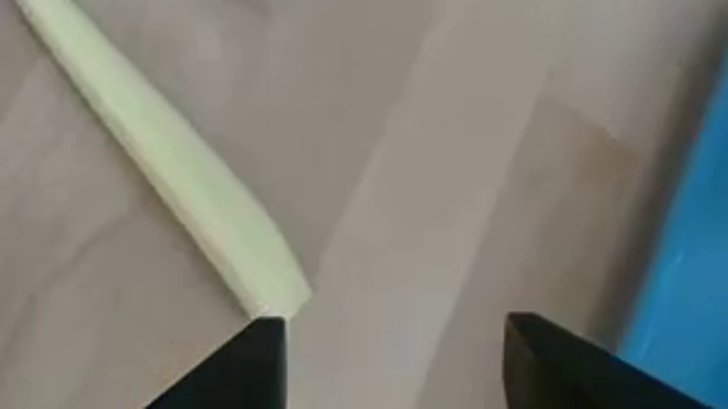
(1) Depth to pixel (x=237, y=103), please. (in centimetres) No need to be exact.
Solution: 21 centimetres
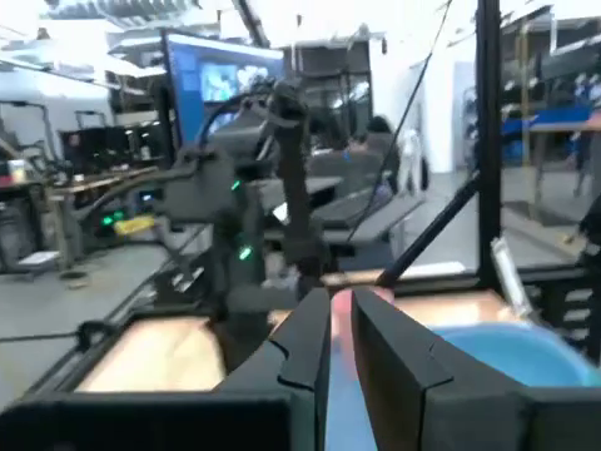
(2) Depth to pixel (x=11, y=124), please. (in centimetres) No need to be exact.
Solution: 474 centimetres
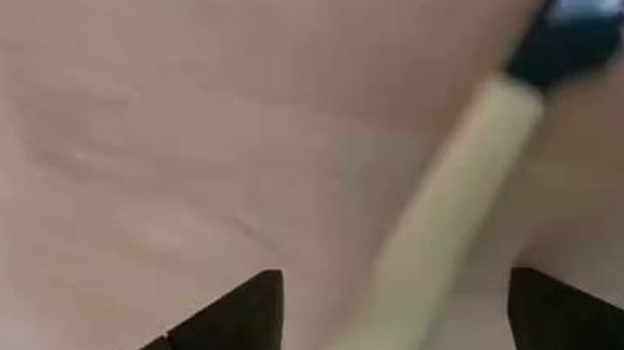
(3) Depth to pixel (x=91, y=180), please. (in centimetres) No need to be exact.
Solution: 15 centimetres
